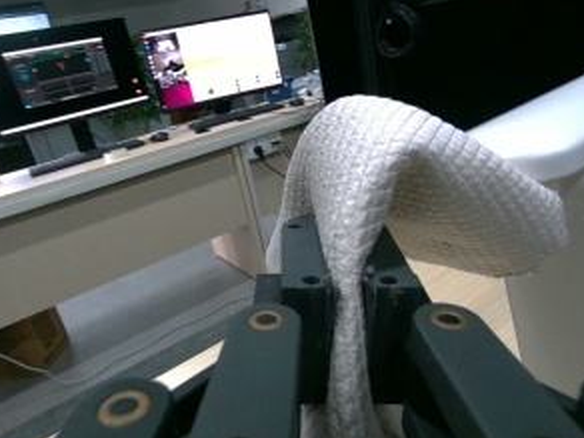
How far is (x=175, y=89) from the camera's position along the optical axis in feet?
6.57

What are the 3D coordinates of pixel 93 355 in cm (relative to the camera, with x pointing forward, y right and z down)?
(183.1, -84.1, 57.5)

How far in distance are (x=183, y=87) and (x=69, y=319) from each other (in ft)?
4.20

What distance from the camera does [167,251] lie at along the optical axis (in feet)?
5.75

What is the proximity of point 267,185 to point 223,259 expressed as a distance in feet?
2.27

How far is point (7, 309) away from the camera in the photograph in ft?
4.82

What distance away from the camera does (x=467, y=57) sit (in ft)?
4.54

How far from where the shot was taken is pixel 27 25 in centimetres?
414.3

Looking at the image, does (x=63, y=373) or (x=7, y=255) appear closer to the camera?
(x=7, y=255)

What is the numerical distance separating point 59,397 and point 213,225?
2.835ft

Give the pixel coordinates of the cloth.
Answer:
(413, 181)

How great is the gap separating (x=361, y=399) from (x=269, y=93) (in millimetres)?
2408

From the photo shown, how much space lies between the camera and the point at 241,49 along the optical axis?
2.07 metres

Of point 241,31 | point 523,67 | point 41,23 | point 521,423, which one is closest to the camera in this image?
point 521,423

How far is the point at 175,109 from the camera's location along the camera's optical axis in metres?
2.02

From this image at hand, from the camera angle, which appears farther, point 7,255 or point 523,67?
point 7,255

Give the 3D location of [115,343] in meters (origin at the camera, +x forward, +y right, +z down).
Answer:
(1.885, -0.769, 0.539)

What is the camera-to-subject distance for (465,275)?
2.023ft
